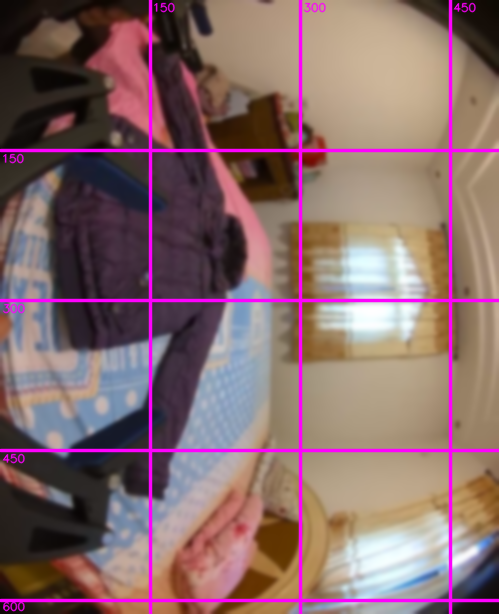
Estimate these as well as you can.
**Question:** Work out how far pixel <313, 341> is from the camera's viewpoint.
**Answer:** Close to 231 centimeters.

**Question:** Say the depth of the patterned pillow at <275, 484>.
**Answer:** Its depth is about 127 centimeters.

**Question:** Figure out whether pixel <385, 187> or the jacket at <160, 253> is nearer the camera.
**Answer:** The jacket at <160, 253> is closest.

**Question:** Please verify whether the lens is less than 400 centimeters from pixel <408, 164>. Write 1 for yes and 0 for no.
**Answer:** 1

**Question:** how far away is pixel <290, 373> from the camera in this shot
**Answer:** I'd estimate 240 centimeters.

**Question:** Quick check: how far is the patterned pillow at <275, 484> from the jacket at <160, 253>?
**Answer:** approx 160 centimeters

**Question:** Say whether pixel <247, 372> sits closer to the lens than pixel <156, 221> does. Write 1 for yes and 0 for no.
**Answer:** 0

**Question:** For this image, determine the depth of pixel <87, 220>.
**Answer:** Roughly 28 centimeters.

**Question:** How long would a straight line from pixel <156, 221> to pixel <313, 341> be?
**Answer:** 216 centimeters

